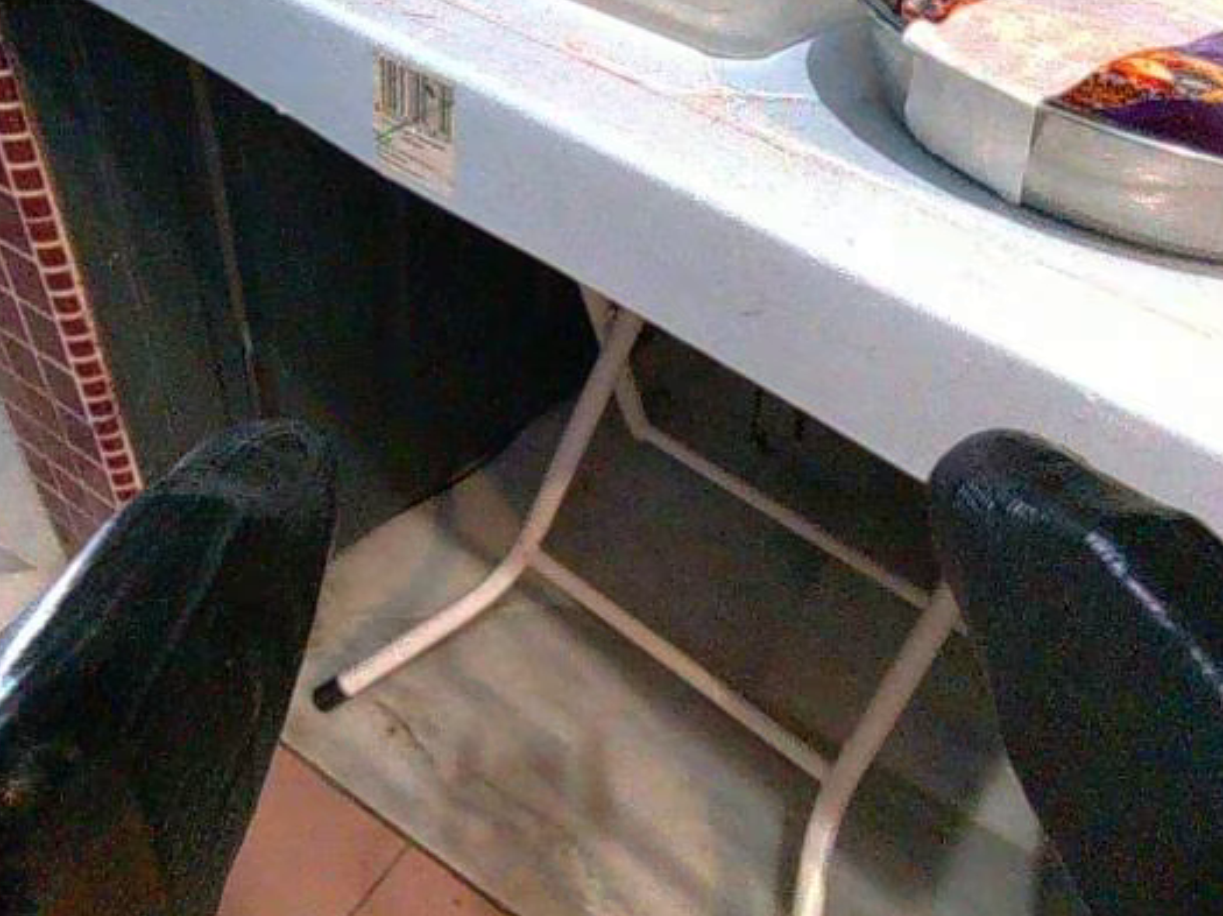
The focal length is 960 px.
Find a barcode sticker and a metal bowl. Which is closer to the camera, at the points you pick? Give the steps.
Barcode sticker: pixel (415, 101), depth ~ 27.5 cm
Metal bowl: pixel (1135, 187), depth ~ 21.6 cm
Compare the depths: 21.6 < 27.5
Answer: metal bowl
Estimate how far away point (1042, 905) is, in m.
0.853
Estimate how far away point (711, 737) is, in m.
0.954
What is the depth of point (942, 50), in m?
0.239
